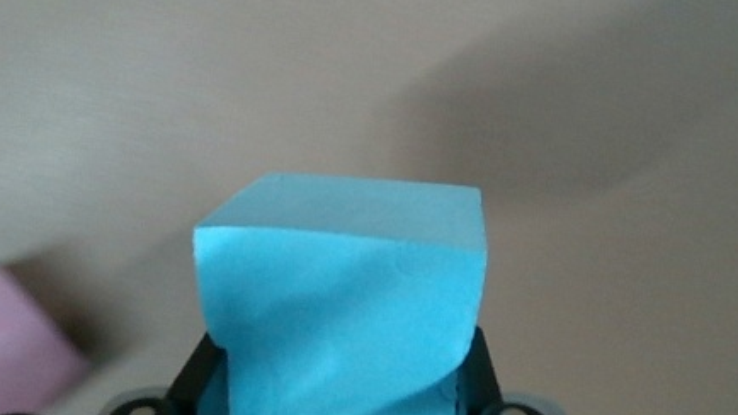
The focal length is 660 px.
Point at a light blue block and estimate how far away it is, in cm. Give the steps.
Pixel: (340, 284)
Opposite edges: (210, 330), (466, 350)
Size in the image = sqrt((466 - 210)**2 + (350 - 330)**2) = 257 px
True size ~ 5.4 cm
Distance from the camera = focal length * true size / size in the image = 660 * 5.4 / 257 = 13.9 cm
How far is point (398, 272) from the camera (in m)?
0.13
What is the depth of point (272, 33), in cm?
27.6
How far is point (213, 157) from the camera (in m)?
0.28
